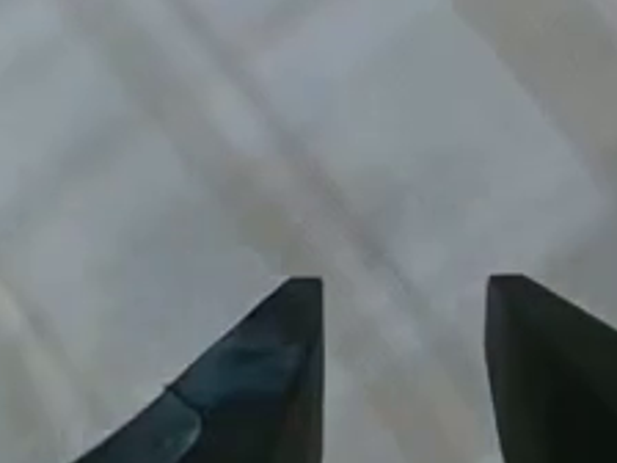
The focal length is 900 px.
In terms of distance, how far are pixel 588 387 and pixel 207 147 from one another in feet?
0.482

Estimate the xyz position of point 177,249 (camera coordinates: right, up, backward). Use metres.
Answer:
(-0.031, -0.004, -0.215)

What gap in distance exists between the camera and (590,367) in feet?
0.263

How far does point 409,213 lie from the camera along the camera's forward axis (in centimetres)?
19.7

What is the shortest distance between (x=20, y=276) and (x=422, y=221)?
104mm

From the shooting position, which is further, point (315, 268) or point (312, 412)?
point (315, 268)

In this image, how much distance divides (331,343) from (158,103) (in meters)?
0.071

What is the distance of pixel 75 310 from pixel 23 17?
0.075 meters

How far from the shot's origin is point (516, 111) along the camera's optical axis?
18.9 centimetres

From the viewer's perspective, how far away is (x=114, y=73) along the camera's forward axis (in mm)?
219

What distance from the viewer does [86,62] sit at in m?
0.221

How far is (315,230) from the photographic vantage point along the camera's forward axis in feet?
0.669

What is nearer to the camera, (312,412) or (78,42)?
(312,412)

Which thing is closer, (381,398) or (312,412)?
(312,412)

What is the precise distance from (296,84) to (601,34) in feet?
0.222

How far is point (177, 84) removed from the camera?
214mm

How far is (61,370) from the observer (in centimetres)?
22.6

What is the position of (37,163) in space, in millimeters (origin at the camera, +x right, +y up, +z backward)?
(-68, 17, -227)

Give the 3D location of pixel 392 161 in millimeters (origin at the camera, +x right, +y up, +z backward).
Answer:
(19, 16, -198)

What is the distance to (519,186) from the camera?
18.9cm

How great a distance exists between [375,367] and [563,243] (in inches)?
1.93
